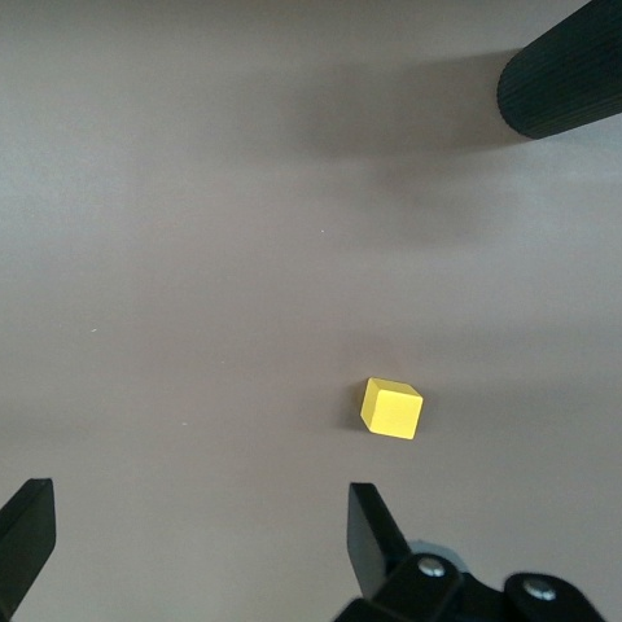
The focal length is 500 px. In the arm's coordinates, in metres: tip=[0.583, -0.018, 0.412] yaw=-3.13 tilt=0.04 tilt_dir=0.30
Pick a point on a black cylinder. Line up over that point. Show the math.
Black cylinder: at (582, 74)
Where the gripper would land: (238, 319)
Offset right in the image ≈ 0.281 m
Offset up in the image ≈ 0.217 m
Image right, in the arm's axes = (cos(yaw), sin(yaw)) = (cos(-3.13), sin(-3.13)) = (-1.000, -0.012)
Image up, in the arm's axes = (-sin(yaw), cos(yaw)) = (0.012, -1.000)
Move = offset right × image right + offset up × image up = 0.281 × (-1.000, -0.012) + 0.217 × (0.012, -1.000) = (-0.278, -0.220) m
Goal = tip + move = (0.583, -0.018) + (-0.278, -0.220) = (0.305, -0.238) m
Distance to move = √((-0.278)² + (-0.220)²) = 0.355 m
Lined up before the move (within 0.02 m)? 0.355 ≥ 0.02, so no
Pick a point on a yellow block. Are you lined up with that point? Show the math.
Yellow block: at (389, 414)
Where the gripper would land: (238, 319)
Offset right in the image ≈ 0.162 m
Offset up in the image ≈ -0.097 m
Image right, in the arm's axes = (cos(yaw), sin(yaw)) = (cos(-3.13), sin(-3.13)) = (-1.000, -0.012)
Image up, in the arm's axes = (-sin(yaw), cos(yaw)) = (0.012, -1.000)
Move = offset right × image right + offset up × image up = 0.162 × (-1.000, -0.012) + (-0.097) × (0.012, -1.000) = (-0.163, 0.095) m
Goal = tip + move = (0.583, -0.018) + (-0.163, 0.095) = (0.420, 0.077) m
Distance to move = √((-0.163)² + 0.095²) = 0.189 m
Lined up (within 0.02 m)? 0.189 ≥ 0.02, so no
